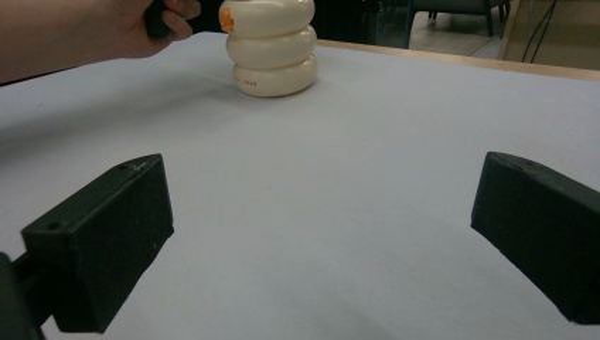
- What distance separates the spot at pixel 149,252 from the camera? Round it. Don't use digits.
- eight centimetres
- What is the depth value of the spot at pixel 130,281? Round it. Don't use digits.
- seven centimetres
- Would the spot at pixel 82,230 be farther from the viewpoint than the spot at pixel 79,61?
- nope
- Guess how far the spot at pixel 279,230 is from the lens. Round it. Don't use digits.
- nineteen centimetres
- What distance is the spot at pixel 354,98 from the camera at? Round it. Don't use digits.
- thirty-three centimetres
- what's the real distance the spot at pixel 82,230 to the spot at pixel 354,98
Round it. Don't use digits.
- thirty centimetres
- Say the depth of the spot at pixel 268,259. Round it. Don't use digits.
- seventeen centimetres
